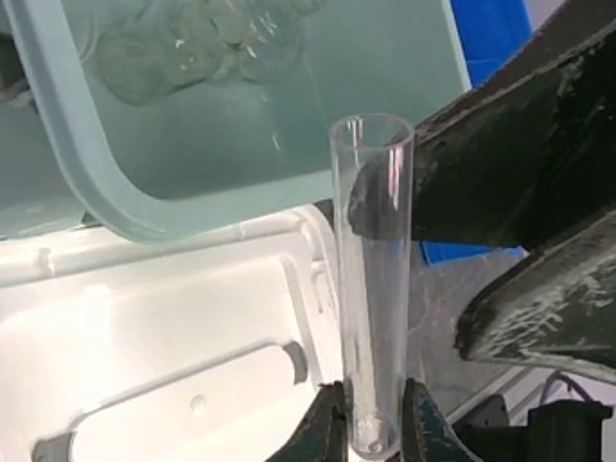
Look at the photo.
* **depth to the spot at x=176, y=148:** 44.2 centimetres
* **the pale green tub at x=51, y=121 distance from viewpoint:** 22.1 centimetres
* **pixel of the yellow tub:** No yellow tub in view
